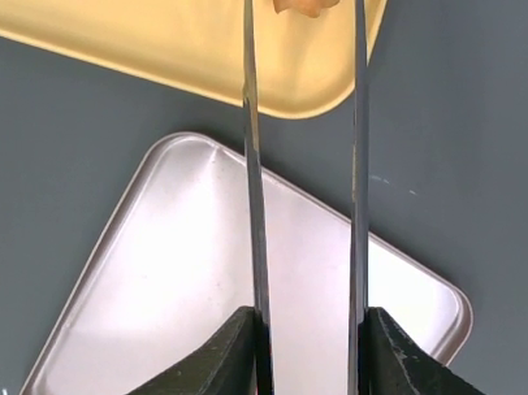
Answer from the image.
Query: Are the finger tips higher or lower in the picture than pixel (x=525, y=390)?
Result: In the picture, the finger tips appear higher than pixel (x=525, y=390).
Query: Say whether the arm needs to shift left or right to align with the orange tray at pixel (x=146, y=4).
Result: From what I can see, left.
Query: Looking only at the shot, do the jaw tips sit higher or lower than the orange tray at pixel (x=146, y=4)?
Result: In the shot, the jaw tips appear lower than the orange tray at pixel (x=146, y=4).
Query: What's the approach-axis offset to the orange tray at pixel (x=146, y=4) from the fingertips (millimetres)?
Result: It's 148 millimetres.
